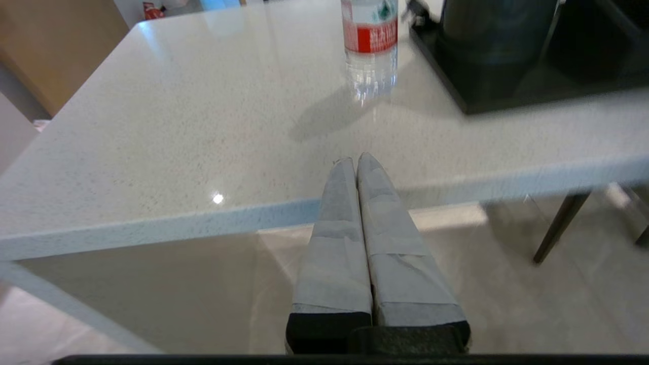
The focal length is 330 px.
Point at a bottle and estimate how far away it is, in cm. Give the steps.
Pixel: (377, 66)
Edge pixels: (345, 51), (397, 51)
Size in the image = 397 - 345 = 52 px
Actual size ~ 6.1 cm
Distance = focal length * actual size / size in the image = 330 * 6.1 / 52 = 38.7 cm
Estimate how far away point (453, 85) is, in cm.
39.7
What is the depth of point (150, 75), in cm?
56.0
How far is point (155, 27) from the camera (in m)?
0.721
